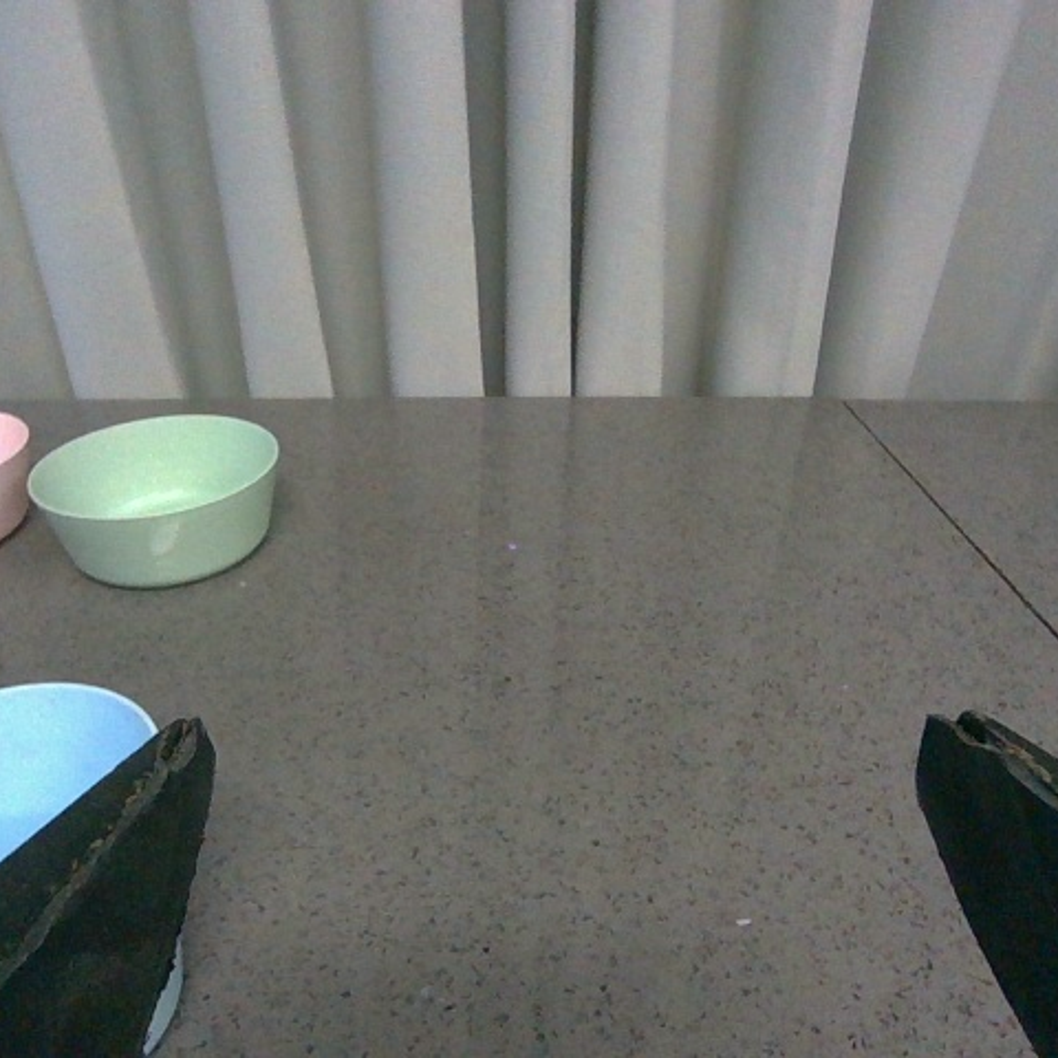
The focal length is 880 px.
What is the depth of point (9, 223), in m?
0.614
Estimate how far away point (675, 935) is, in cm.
25.5
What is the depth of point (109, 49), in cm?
55.3
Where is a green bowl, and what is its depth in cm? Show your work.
Pixel: (177, 519)
Endpoints: (31, 500), (272, 500)
Size in pixels = 272 - 31 = 241 px
Actual size ~ 11.2 cm
Depth = focal length * actual size / size in pixels = 880 * 11.2 / 241 = 40.9 cm
